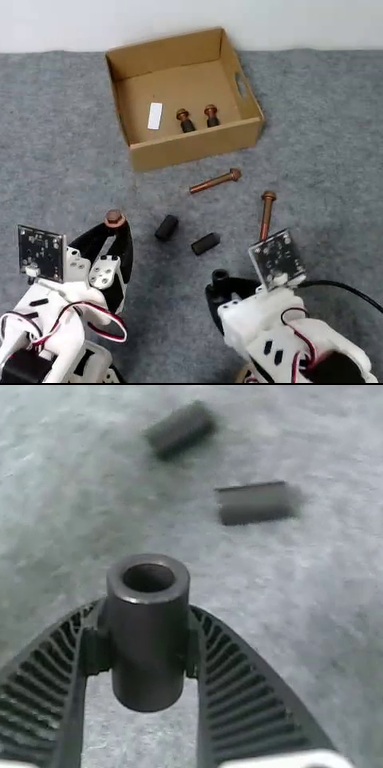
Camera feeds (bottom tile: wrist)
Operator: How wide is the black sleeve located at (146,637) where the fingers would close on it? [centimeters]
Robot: ~2.2 centimeters
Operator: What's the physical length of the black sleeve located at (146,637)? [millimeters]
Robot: ~41 millimeters
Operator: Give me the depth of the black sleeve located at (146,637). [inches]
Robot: ~4.4 inches
